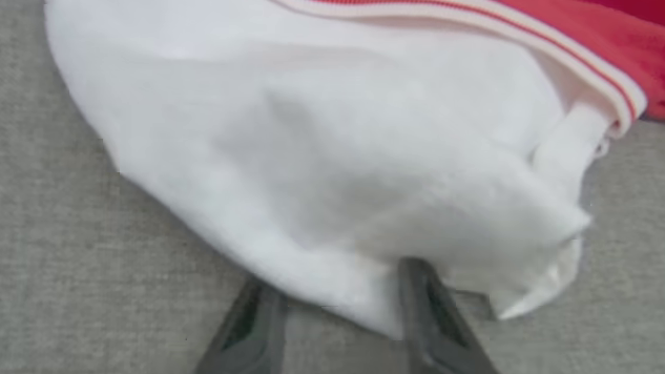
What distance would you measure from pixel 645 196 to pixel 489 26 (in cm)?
6.0

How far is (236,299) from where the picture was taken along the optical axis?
9.1 cm

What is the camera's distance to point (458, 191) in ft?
0.303

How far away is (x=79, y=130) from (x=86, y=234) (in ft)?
0.073

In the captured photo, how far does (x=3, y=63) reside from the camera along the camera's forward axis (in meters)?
0.105

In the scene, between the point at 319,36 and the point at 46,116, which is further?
the point at 319,36

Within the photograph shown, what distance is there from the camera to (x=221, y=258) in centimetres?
9.7

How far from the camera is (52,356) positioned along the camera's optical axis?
0.260ft

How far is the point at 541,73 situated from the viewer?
12.8cm

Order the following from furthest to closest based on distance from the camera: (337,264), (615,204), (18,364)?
(615,204), (337,264), (18,364)

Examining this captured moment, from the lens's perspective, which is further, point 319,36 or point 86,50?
point 319,36

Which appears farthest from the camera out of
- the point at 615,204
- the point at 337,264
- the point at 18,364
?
the point at 615,204

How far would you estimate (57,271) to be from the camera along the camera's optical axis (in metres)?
0.086

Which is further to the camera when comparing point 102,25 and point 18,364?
point 102,25

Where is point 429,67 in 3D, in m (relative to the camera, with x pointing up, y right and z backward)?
(0.029, 0.023, -0.127)

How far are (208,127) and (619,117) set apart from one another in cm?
10.1

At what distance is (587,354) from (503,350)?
0.020 metres

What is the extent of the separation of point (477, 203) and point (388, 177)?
0.056 ft

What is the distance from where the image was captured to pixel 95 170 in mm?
98

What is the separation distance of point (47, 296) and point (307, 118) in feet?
0.171

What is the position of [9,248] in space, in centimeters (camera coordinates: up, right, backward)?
(-1.0, -5.4, -8.6)

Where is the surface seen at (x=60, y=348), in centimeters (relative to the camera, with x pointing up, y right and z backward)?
(-2.6, -4.3, -8.0)

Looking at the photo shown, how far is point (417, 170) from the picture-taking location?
92mm
